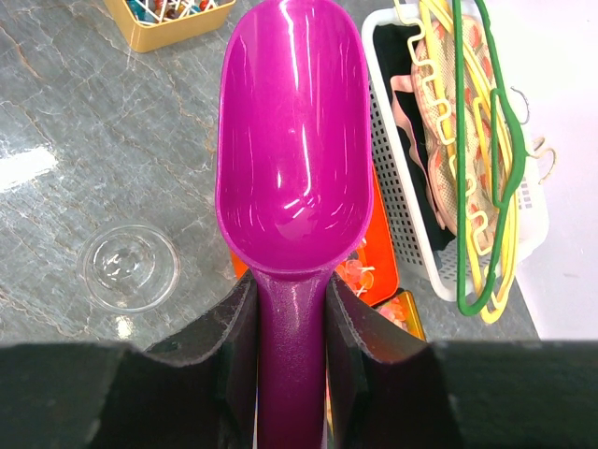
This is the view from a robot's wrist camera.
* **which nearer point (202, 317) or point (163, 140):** point (202, 317)
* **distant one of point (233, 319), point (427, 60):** point (427, 60)
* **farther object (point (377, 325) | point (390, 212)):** point (390, 212)
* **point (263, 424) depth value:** 12 centimetres
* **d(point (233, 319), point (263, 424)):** 5 centimetres
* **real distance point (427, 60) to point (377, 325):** 41 centimetres
